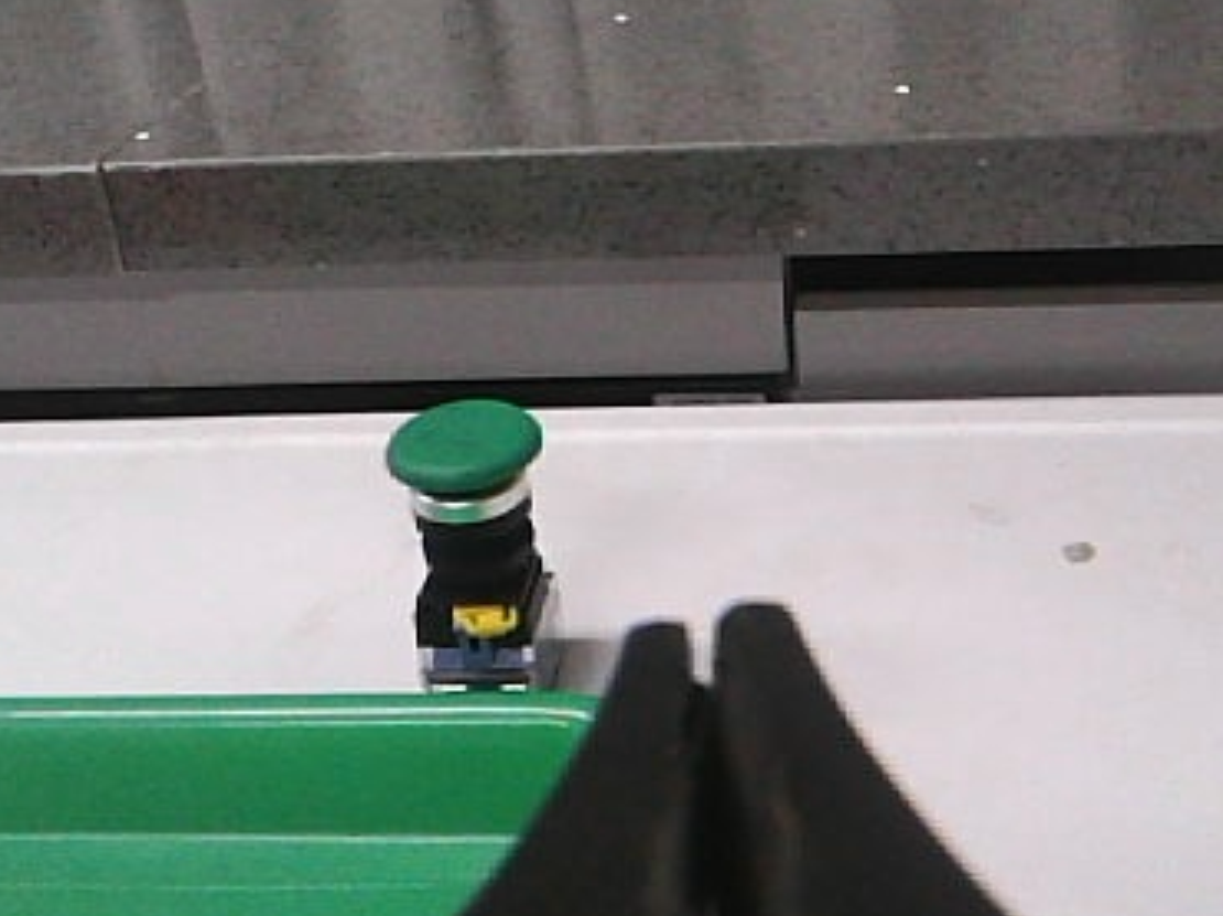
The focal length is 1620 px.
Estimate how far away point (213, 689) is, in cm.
44.2
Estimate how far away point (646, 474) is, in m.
0.526
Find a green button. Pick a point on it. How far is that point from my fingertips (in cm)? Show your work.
Where the fingertips would meet: pixel (735, 739), depth ≈ 11.7 cm
Green button: pixel (474, 444), depth ≈ 39.7 cm
Forward = object depth - fingertip depth = 39.7 - 11.7 = 28.0 cm
Right of the fingertips ≈ -5.6 cm
Down from the fingertips ≈ 0.5 cm
Total distance = √(forward² + right² + down²) = √(28.0² + (-5.6)² + 0.5²) = 28.6 cm
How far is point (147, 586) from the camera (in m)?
0.490
